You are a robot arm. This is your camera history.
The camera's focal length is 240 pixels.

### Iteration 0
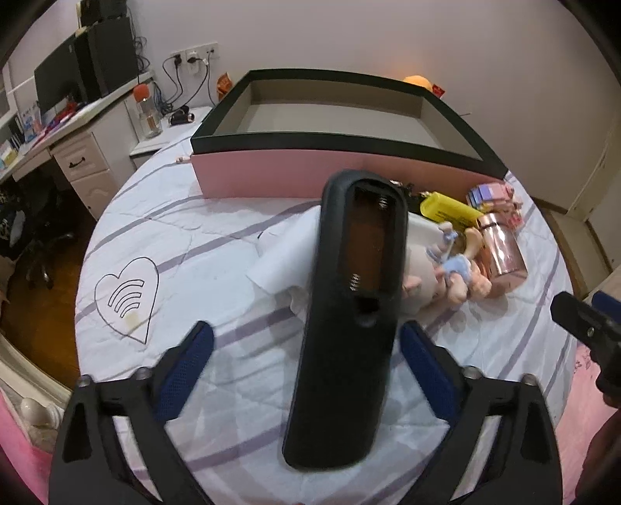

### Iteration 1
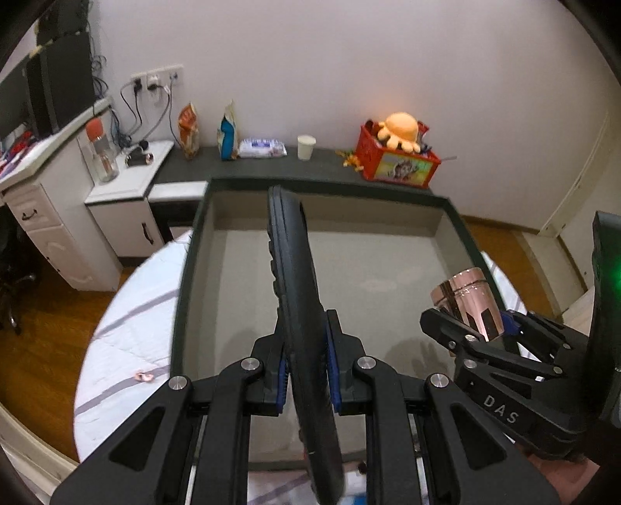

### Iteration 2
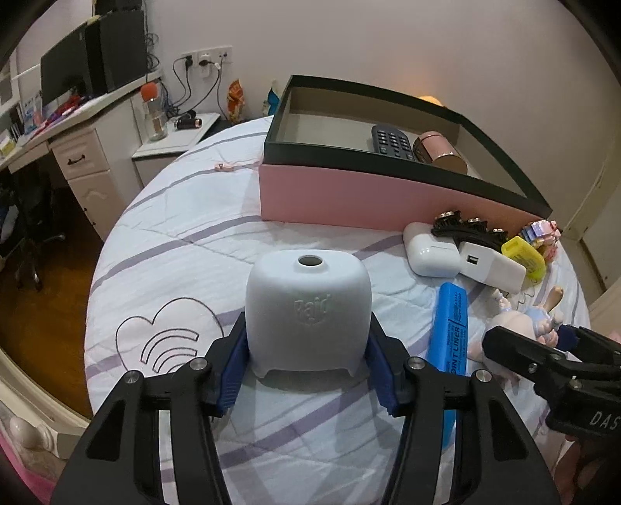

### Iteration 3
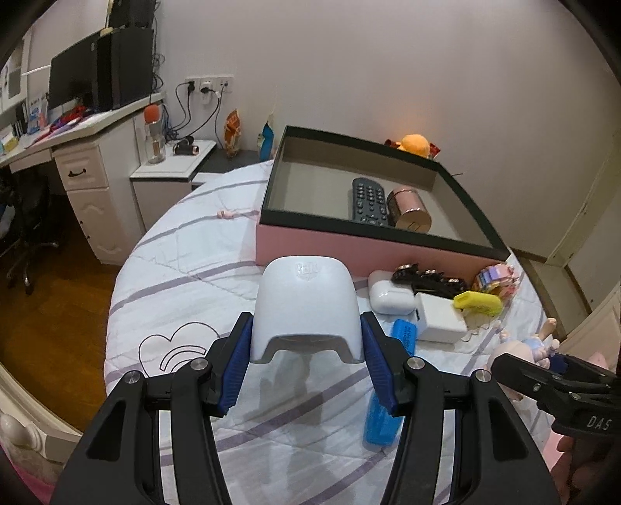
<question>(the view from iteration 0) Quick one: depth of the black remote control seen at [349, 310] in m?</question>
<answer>0.092</answer>
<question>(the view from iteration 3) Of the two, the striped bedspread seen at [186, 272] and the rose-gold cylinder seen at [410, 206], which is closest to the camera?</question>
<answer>striped bedspread</answer>
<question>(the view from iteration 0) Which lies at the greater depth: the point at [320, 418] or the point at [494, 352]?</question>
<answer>point at [494, 352]</answer>
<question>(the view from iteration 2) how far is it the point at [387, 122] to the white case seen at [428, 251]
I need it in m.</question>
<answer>0.258</answer>
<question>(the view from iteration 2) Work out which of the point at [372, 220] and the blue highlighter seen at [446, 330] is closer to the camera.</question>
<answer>blue highlighter seen at [446, 330]</answer>
